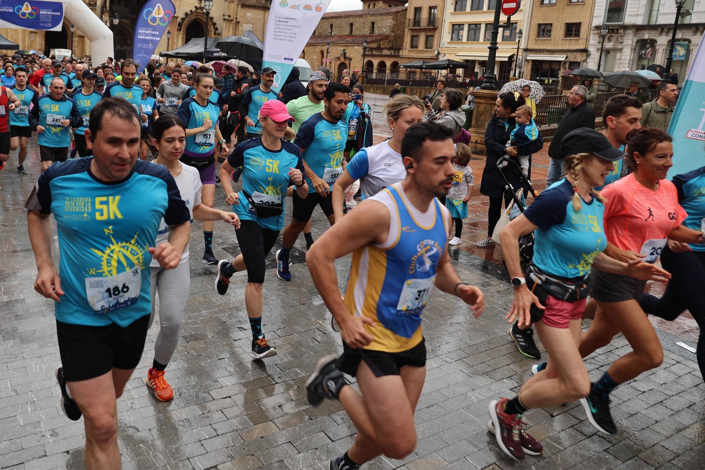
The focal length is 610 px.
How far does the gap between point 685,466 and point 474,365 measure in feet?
5.54

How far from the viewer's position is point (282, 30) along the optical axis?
431 inches

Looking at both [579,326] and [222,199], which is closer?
[579,326]

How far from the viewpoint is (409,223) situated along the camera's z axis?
9.61ft

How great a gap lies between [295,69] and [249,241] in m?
8.19

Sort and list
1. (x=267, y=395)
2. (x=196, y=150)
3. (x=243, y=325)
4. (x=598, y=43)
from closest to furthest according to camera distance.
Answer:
(x=267, y=395) < (x=243, y=325) < (x=196, y=150) < (x=598, y=43)

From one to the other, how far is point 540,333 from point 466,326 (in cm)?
221

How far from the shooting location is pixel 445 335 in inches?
223

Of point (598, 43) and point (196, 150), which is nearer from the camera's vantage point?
point (196, 150)

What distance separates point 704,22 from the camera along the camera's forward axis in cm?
4275

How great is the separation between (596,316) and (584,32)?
52120 mm

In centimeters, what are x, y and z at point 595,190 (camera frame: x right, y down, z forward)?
(177, -33, 440)

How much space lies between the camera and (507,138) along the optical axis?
8.19 m

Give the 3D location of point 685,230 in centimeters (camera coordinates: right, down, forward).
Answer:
(238, -3, 432)

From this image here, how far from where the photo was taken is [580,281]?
12.1 feet

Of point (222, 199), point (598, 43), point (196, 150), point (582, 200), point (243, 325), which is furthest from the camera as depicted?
point (598, 43)

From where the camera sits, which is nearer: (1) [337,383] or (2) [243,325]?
(1) [337,383]

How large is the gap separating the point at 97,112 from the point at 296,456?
2.25 m

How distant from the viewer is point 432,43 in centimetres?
6612

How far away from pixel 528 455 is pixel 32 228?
3.18 m

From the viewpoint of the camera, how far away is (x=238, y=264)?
220 inches

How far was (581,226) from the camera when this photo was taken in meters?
3.63

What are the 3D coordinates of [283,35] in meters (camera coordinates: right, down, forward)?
(-1.25, -3.61, 10.97)
